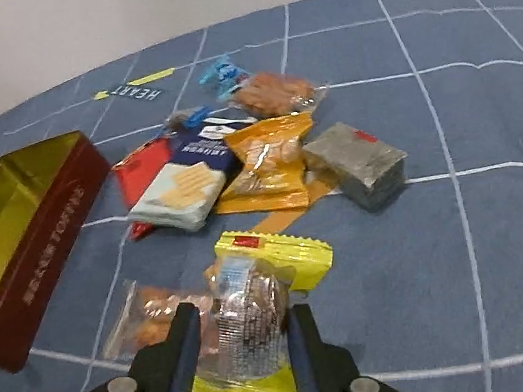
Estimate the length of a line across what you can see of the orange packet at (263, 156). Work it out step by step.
True span ≈ 6.7 cm
Edge pixels: (262, 211), (265, 120)
Span in pixels = sqrt((265 - 262)^2 + (211 - 120)^2) = 91 px
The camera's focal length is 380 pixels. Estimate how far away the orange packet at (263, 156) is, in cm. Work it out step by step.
Depth = focal length * true span / span in pixels = 380 * 6.7 / 91 = 28.0 cm
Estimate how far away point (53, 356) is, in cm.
24.9
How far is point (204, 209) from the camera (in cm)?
26.1
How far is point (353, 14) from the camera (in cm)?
40.7
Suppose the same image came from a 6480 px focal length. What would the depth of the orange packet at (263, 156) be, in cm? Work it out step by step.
Depth = focal length * true span / span in pixels = 6480 * 6.7 / 91 = 477.1 cm
